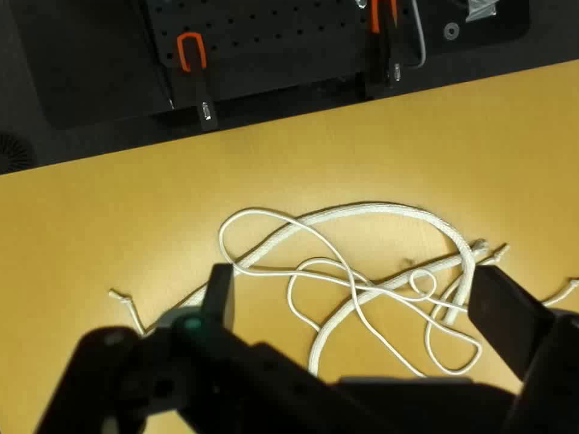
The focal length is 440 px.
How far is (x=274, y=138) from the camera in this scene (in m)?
0.566

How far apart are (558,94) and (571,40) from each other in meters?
0.750

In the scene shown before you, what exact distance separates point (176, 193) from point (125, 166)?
7.1cm

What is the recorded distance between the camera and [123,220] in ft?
1.831

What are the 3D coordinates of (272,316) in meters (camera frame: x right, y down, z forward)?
(-0.024, 0.138, 0.612)

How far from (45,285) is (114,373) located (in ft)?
1.782

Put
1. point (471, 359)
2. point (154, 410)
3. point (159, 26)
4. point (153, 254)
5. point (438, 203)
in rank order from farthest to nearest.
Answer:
point (471, 359) > point (438, 203) > point (153, 254) > point (159, 26) > point (154, 410)

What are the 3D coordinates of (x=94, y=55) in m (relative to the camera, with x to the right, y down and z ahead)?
(-0.222, -0.185, 0.497)

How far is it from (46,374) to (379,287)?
46.7 cm

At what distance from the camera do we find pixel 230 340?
0.106m

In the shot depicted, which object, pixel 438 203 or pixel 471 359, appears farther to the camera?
pixel 471 359

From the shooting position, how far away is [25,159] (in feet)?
4.104

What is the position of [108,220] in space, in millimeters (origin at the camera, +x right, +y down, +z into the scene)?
(-231, 4, 555)

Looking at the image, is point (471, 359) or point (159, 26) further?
point (471, 359)

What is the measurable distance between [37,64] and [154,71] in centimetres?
13.0

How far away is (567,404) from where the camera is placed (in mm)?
83

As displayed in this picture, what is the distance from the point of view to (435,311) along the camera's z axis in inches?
25.32

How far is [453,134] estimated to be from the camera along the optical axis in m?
0.594

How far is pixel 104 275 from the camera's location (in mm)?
567

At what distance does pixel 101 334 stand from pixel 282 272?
1.632 ft

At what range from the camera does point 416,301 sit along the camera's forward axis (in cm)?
63.3

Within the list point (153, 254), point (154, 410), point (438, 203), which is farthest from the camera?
point (438, 203)

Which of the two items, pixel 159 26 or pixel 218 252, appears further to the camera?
pixel 218 252
